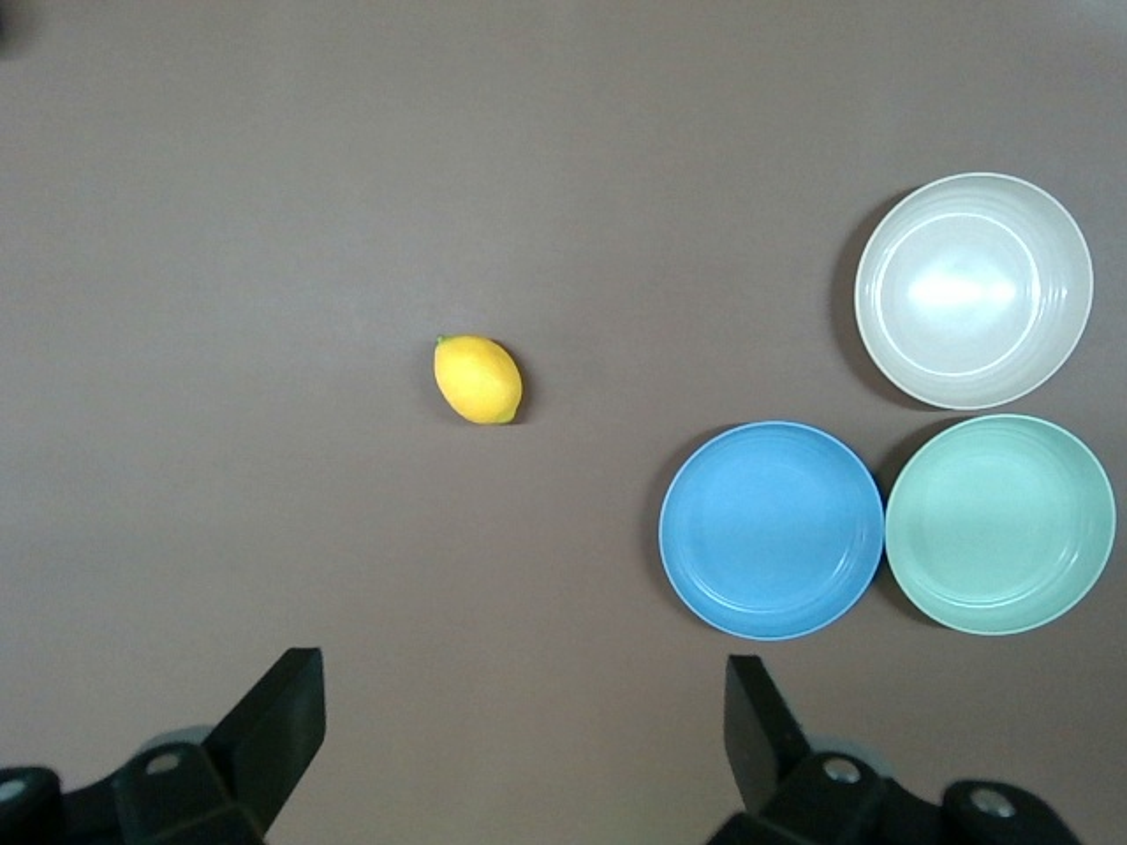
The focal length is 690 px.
which way does the beige plate at (972, 291) need to move to get to the empty blue plate at (773, 530)? left or right?
Options: left | right
=> left
With the gripper camera view in mind, would the empty blue plate at (773, 530) be narrower than 300 mm?
Options: No | Yes
=> Yes
Going by the photo, to move the mint green plate at (999, 521) to where the empty blue plate at (773, 530) is, would you go right or left?
Options: right | left
=> left
Does the beige plate at (972, 291) span more than 100 mm in width?
Options: Yes | No
=> Yes
Looking from the empty blue plate at (773, 530) in the image, is the beige plate at (972, 291) up or down?
Options: up | down
=> up
